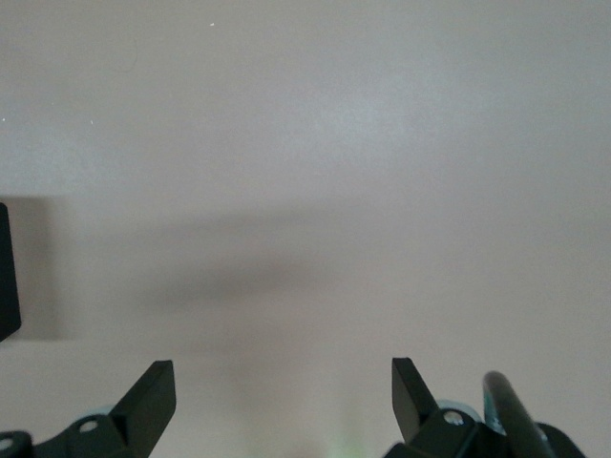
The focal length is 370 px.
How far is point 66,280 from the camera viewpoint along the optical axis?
0.620m

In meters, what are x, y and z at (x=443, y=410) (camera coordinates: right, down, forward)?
(0.041, 0.055, 0.112)

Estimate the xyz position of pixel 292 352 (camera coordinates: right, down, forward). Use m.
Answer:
(-0.026, 0.211, 0.637)

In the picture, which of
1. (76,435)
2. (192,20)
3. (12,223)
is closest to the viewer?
(76,435)

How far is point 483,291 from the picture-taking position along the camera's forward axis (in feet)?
2.009

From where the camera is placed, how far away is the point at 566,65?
546 mm

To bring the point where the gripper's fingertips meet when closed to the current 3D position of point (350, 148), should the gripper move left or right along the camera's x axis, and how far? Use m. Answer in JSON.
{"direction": "right", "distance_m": 0.077}

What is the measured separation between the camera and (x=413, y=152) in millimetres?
573

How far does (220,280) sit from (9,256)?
34.6 centimetres

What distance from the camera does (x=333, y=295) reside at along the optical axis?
618 millimetres

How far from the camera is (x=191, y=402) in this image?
2.159ft

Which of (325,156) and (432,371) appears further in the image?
(432,371)

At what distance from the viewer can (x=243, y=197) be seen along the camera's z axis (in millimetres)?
590

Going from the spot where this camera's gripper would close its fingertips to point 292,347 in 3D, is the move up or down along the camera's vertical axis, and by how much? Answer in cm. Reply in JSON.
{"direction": "down", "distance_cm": 14.2}

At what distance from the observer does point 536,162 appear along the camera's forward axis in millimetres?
573

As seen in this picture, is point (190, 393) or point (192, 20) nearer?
point (192, 20)

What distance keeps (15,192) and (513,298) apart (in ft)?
2.742

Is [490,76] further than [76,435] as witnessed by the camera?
Yes

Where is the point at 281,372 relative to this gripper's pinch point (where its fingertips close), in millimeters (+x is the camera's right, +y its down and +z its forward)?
(-36, 189, 481)

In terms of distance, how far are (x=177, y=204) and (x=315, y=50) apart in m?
0.321

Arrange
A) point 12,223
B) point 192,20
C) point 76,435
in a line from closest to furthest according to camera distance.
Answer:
point 76,435 < point 192,20 < point 12,223

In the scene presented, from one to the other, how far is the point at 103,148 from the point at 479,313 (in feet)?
2.199

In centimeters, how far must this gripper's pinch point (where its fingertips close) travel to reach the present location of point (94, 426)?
7.8

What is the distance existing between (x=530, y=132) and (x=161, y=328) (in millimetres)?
679

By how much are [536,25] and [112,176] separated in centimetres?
68.4

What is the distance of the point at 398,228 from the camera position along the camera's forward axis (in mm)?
596

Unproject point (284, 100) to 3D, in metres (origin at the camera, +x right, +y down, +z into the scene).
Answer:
(-0.036, -0.198, 0.562)
